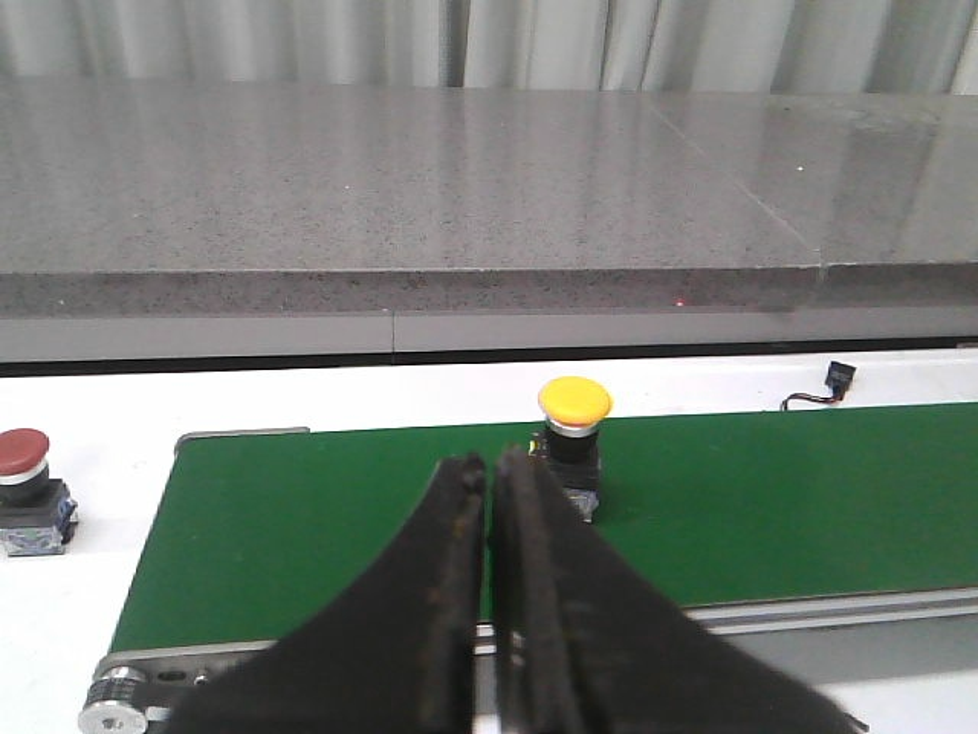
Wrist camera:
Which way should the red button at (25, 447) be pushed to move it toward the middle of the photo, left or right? right
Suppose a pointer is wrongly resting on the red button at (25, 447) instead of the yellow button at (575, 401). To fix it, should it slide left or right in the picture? right
